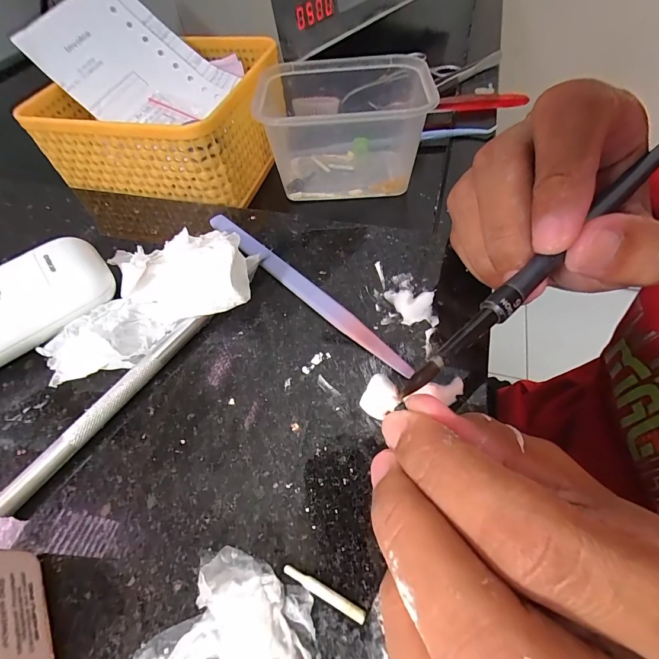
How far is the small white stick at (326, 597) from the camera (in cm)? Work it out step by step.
Endpoints: (284, 567), (365, 620)
True span ≈ 2.8 cm
Span in the image = √((365 - 284)² + (620 - 567)²) = 97 px
Focal length ≈ 360 px
Depth = focal length × true span / span in the image = 360 × 2.8 / 97 = 10.4 cm
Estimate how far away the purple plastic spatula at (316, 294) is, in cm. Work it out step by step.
Endpoints: (213, 216), (411, 375)
True span ≈ 12.2 cm
Span in the image = √((411 - 213)² + (375 - 216)²) = 254 px
Depth = focal length × true span / span in the image = 360 × 12.2 / 254 = 17.3 cm
